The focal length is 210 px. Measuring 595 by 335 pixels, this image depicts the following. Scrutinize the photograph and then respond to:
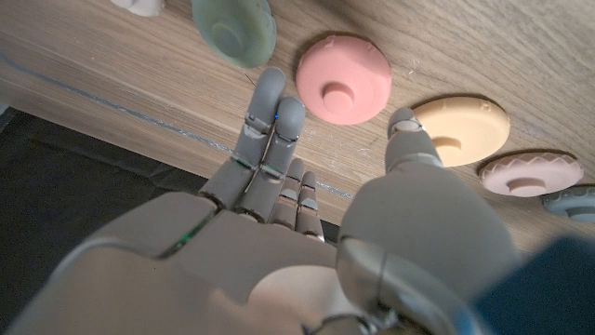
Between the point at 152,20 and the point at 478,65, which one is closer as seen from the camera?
the point at 478,65

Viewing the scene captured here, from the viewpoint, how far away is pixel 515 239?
412 millimetres

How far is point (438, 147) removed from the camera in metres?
0.20

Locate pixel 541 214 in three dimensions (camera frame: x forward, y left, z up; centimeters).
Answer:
(30.4, -35.2, -5.3)

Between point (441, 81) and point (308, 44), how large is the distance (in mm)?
111

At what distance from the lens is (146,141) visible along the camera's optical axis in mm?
465

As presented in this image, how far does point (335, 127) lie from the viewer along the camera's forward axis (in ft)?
0.83

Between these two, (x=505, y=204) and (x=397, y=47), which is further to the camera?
(x=505, y=204)

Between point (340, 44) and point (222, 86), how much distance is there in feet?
0.49

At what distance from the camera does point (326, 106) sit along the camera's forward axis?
0.19 meters

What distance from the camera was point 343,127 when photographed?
0.25m

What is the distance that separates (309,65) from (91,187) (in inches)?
25.27

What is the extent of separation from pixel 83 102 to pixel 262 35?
1.402 ft

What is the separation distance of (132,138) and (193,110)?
278 mm

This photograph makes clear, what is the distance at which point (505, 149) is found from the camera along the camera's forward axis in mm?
213

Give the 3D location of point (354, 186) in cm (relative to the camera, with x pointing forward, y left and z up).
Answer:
(38.9, -10.1, -2.0)

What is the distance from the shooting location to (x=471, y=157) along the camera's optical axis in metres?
0.21

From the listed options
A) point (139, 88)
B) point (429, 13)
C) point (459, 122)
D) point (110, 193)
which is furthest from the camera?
point (110, 193)

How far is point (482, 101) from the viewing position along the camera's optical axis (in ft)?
0.54

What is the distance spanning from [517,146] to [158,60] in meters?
0.39

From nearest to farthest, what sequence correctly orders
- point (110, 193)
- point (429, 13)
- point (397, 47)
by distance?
point (429, 13)
point (397, 47)
point (110, 193)

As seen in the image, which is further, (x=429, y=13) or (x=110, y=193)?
(x=110, y=193)

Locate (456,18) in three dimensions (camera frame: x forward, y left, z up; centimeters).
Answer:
(13.0, -9.8, 9.1)
